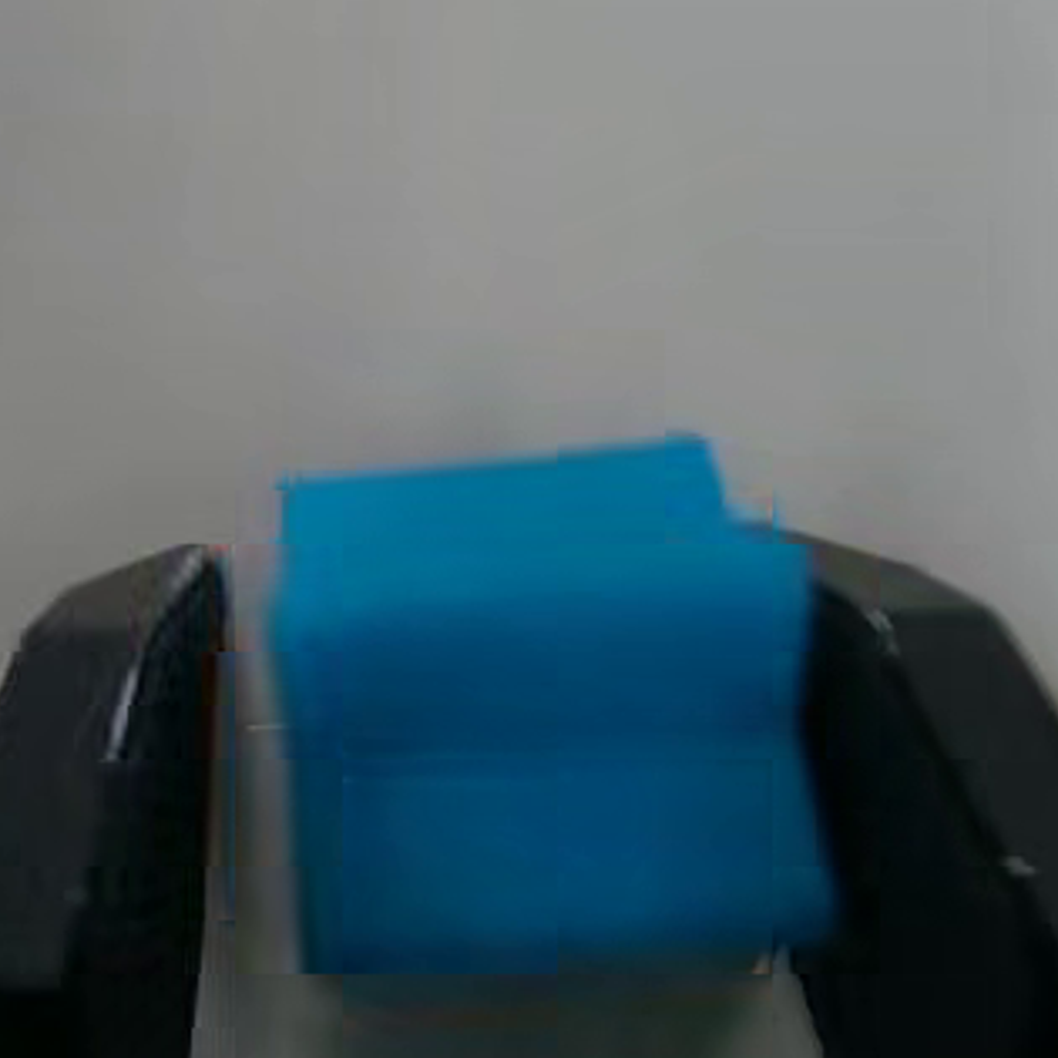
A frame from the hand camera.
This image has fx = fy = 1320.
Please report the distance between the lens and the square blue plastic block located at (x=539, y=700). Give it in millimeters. Approximately 81mm.
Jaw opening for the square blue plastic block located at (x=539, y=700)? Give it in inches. 1.3in or so.
